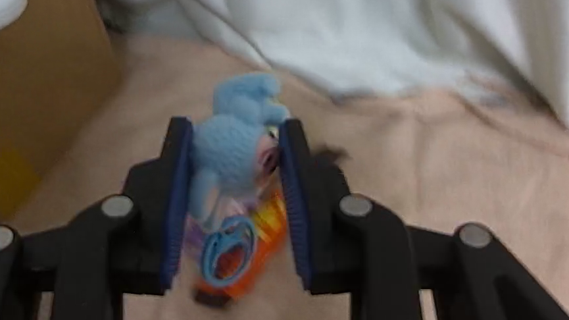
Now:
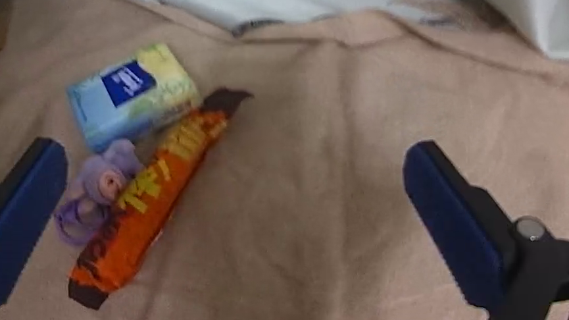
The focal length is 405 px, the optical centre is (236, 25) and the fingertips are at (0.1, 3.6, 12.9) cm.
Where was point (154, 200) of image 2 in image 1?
[272, 230]
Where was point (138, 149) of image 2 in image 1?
[259, 188]
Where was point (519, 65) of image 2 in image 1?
[554, 145]
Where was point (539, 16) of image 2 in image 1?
out of view
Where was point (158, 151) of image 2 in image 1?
[276, 192]
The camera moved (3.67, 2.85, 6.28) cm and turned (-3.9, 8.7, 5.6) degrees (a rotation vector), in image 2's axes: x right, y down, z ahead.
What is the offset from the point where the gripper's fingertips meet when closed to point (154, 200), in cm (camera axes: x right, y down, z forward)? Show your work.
Match in image 1: (272, 230)
Lens distortion: too large to triangulate
Depth by eye ≈ 17.6 cm
Right of the camera ≈ -3.9 cm
Down from the camera ≈ 8.3 cm
From the fingertips = (right, down, depth) - fingertips = (-3.9, 8.3, 17.6) - (0.1, 3.6, 12.9) = (-4.0, 4.7, 4.7) cm
Between the fingers? no
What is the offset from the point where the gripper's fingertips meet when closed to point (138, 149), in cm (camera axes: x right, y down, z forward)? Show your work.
Match in image 1: (259, 188)
Lens distortion: too large to triangulate
Depth by eye ≈ 22.0 cm
Right of the camera ≈ -5.6 cm
Down from the camera ≈ 7.1 cm
From the fingertips = (right, down, depth) - fingertips = (-5.6, 7.1, 22.0) - (0.1, 3.6, 12.9) = (-5.7, 3.5, 9.1) cm
Between the fingers? no
